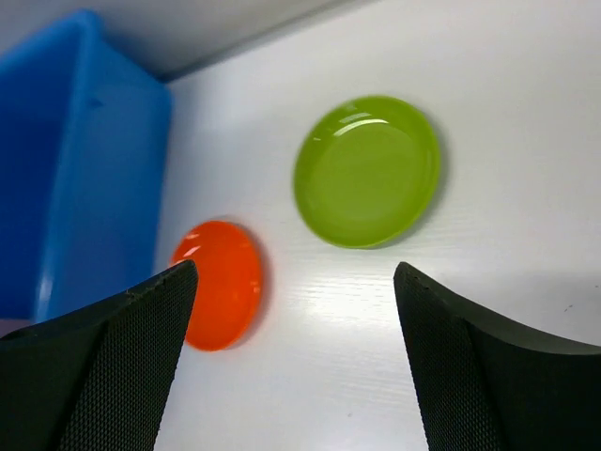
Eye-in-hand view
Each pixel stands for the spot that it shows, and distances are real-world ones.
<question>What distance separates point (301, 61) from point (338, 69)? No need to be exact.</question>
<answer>6 centimetres</answer>
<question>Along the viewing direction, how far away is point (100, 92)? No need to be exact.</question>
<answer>42 centimetres</answer>
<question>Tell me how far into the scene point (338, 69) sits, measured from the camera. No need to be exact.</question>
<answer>41 centimetres</answer>
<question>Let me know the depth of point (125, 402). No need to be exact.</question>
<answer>9 centimetres</answer>
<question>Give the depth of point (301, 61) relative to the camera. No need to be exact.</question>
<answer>44 centimetres</answer>
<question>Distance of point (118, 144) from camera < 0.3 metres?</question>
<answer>nope</answer>
